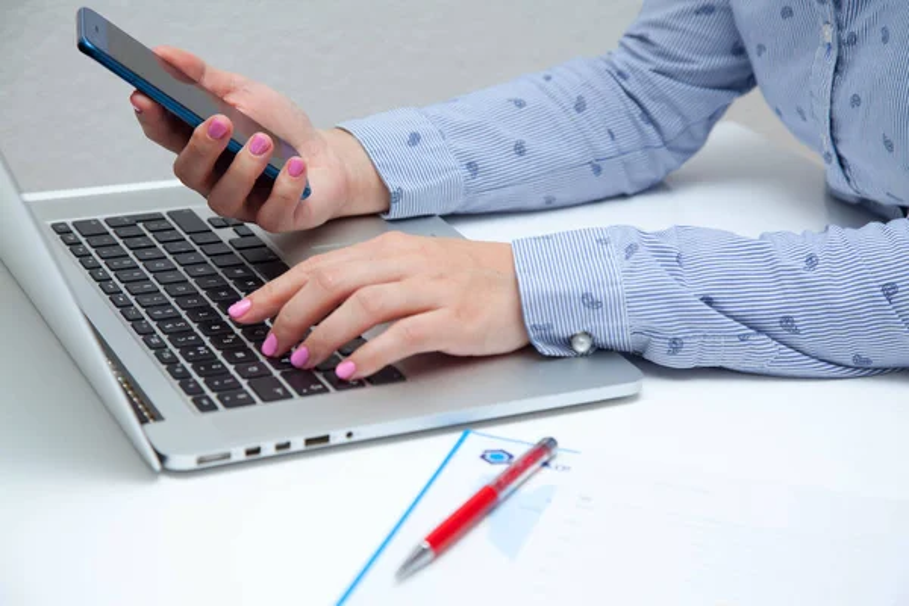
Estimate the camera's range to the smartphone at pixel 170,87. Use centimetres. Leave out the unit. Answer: 94.3
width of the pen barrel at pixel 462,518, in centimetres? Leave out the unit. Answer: 1.0
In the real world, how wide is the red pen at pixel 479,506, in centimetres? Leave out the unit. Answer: 1.1
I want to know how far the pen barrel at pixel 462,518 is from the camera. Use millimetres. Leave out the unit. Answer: 747
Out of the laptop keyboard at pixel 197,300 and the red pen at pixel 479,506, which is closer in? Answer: red pen
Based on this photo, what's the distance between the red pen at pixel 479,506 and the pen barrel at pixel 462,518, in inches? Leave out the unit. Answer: 0.5
